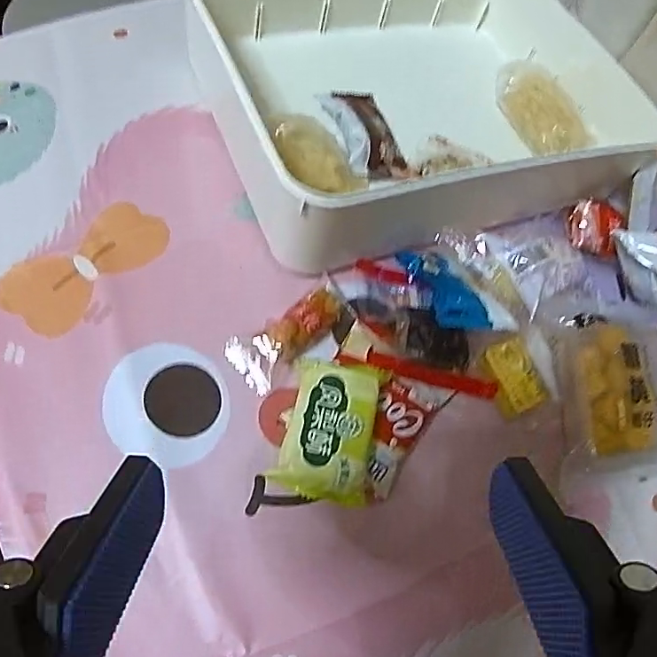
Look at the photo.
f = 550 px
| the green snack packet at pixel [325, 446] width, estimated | 41 millimetres |
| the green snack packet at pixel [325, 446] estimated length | 66 millimetres |
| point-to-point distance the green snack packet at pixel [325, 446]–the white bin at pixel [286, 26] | 347 millimetres |
